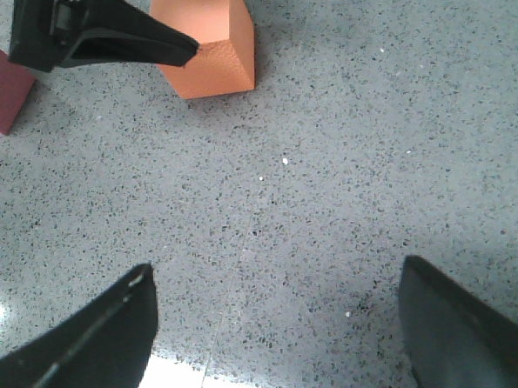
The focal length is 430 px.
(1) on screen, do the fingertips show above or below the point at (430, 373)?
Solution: above
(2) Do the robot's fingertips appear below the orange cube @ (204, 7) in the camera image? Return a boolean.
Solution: true
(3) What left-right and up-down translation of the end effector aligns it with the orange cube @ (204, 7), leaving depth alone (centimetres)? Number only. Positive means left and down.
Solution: [5.3, -7.5]
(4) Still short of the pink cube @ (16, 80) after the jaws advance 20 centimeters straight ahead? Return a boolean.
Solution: true
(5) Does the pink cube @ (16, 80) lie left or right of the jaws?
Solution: left
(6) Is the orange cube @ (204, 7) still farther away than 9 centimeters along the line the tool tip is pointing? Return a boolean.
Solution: true
